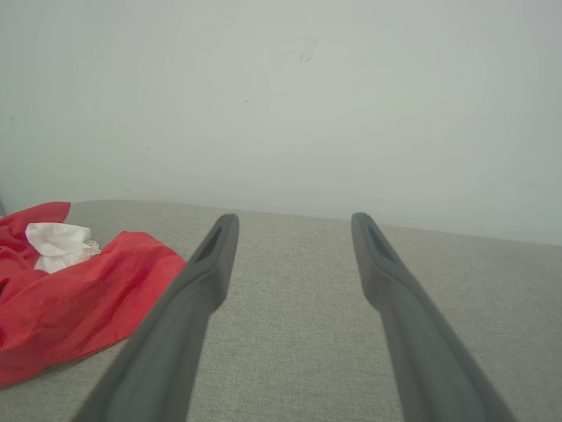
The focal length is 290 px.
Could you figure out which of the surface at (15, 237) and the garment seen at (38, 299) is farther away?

Probably the surface at (15, 237).

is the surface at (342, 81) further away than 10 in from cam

Yes.

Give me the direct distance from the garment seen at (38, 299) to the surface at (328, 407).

It comes to 8.8 in.

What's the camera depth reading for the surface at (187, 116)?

Close to 23.3 in.

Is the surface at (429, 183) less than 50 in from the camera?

Yes.

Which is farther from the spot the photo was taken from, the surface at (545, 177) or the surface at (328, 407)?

the surface at (545, 177)

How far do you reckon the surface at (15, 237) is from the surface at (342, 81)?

Around 21.0 in.

